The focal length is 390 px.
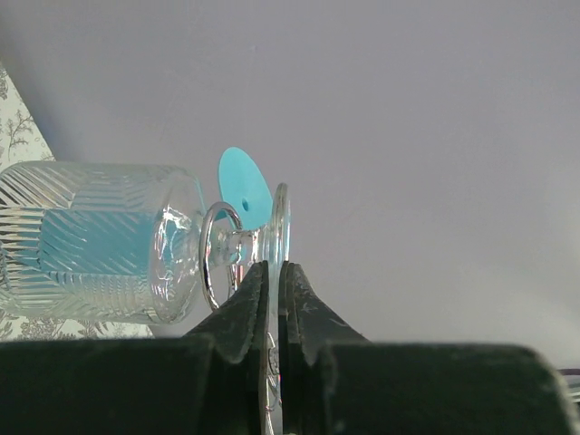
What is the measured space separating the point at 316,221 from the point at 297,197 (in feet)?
0.18

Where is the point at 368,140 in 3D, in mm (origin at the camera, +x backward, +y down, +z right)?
(-590, -117, 118)

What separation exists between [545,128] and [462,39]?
18.6 centimetres

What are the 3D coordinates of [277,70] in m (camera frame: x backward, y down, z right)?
(-0.549, -0.207, -0.018)

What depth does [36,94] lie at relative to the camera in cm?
55.6

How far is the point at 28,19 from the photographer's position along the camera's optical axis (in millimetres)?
523

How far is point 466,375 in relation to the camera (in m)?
0.03

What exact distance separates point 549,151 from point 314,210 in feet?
1.20

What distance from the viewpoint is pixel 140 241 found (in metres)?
0.14

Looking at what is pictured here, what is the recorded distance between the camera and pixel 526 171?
603 millimetres

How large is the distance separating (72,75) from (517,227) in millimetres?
729

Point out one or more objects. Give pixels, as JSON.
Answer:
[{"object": "glass", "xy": [89, 240]}]

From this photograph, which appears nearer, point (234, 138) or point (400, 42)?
point (400, 42)

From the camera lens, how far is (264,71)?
0.55 meters

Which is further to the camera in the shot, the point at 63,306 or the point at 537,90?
the point at 537,90

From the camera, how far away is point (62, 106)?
0.57m

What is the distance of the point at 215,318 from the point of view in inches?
3.51

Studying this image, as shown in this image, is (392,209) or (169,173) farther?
(392,209)
